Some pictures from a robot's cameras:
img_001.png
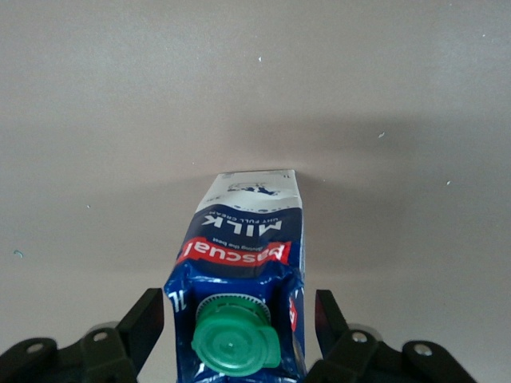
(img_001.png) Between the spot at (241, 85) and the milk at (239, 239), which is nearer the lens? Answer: the milk at (239, 239)
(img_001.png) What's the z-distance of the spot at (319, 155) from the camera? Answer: 296 millimeters
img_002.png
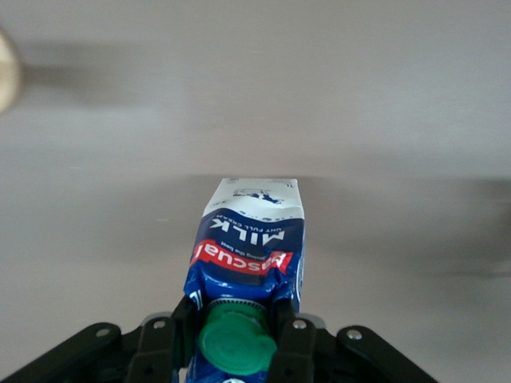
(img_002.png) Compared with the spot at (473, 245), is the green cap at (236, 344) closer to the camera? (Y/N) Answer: Y
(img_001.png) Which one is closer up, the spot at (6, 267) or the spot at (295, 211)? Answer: the spot at (295, 211)
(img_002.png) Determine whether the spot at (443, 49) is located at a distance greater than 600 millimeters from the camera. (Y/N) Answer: N
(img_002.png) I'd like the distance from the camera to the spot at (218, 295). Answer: 140 millimeters
